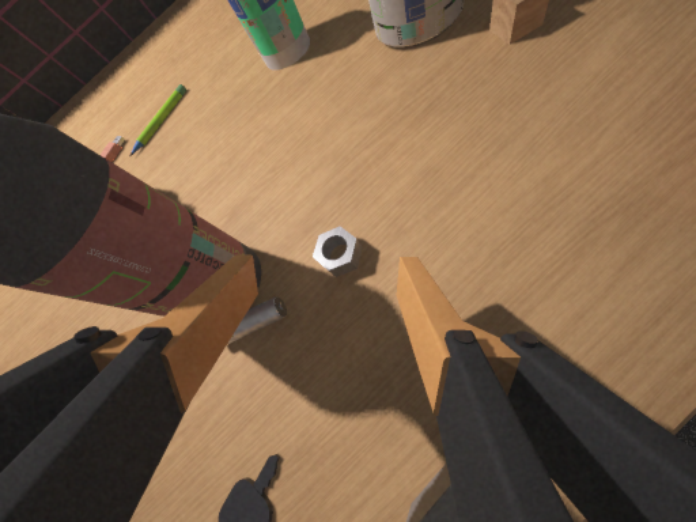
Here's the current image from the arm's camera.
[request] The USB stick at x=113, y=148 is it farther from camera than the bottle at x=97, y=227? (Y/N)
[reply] Y
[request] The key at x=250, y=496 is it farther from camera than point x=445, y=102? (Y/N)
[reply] N
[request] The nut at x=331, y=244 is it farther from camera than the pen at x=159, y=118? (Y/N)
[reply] N
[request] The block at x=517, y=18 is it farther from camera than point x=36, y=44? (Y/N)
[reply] N
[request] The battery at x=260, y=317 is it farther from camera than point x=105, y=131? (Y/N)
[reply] N
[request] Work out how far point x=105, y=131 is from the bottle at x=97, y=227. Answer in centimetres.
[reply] 40.1 cm
